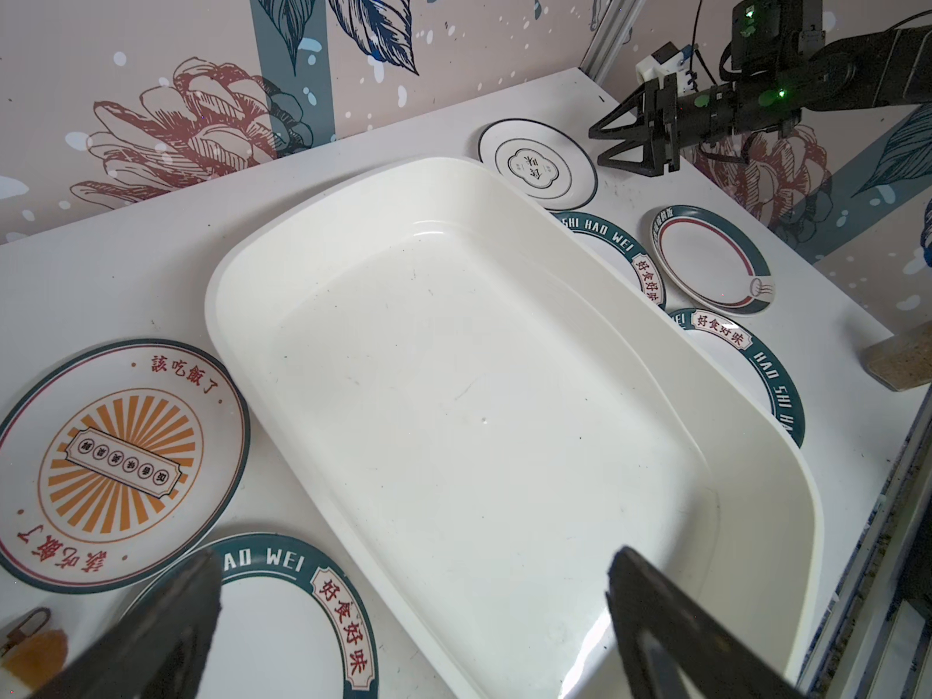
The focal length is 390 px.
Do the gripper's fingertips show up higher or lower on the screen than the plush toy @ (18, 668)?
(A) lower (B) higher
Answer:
B
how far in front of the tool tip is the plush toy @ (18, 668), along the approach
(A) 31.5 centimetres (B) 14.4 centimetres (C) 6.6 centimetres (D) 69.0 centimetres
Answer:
C
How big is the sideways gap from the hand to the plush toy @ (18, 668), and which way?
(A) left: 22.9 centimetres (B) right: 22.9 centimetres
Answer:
A
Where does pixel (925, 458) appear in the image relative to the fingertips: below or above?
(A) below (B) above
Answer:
B
